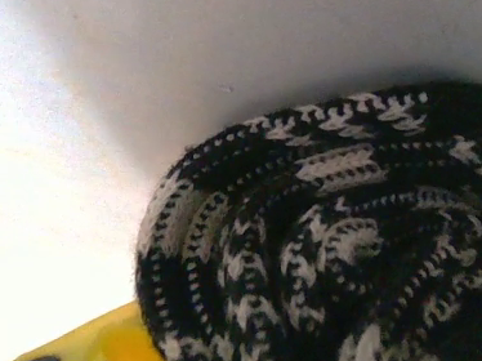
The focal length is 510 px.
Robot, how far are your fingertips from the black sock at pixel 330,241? 3.4 centimeters.
